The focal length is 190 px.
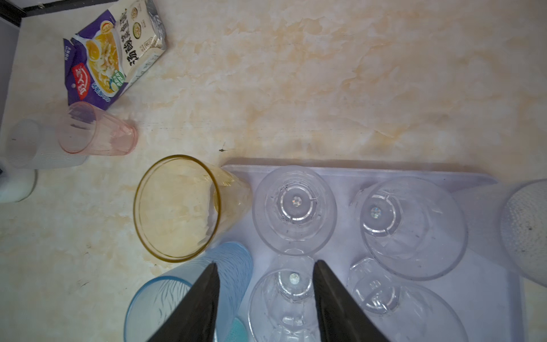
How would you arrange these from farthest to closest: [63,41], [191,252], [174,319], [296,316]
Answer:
[63,41] > [296,316] > [191,252] > [174,319]

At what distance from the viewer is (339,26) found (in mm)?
296

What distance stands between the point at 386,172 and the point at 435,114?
0.322 ft

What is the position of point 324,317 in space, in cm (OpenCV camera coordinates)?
(2.5, 6.1, 8.0)

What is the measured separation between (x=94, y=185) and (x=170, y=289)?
0.308m

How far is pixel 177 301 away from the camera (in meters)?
0.178

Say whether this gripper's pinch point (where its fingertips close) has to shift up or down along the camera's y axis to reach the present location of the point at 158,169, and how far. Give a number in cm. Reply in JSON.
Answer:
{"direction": "up", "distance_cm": 4.5}

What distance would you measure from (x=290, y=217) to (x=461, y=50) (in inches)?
12.38

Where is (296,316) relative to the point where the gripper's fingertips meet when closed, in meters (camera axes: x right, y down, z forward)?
(0.043, 0.145, 0.165)

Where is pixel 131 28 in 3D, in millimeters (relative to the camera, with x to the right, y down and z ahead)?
(-237, -220, 338)

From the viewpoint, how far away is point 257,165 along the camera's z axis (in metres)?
0.292

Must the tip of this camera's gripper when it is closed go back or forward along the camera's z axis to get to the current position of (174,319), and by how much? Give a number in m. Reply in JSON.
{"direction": "back", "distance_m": 0.032}

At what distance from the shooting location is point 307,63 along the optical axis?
299 mm

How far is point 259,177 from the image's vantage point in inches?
11.45

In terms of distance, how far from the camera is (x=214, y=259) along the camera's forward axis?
0.204 m

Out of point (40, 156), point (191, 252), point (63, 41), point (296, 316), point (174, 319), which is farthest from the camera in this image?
point (63, 41)

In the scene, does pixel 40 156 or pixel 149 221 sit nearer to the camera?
pixel 149 221

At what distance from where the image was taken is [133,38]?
333 mm

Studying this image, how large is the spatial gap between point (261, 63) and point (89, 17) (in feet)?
1.331

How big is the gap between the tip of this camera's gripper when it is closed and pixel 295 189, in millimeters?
190

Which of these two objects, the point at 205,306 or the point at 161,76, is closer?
the point at 205,306

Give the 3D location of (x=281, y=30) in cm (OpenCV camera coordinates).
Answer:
(2.7, -20.2, 31.4)

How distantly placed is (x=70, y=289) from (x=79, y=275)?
0.094 feet

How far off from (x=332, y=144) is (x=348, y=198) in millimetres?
75

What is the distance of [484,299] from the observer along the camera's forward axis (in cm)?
22.1

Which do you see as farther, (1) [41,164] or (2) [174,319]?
(1) [41,164]

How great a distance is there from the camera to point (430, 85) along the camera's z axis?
26.0 cm
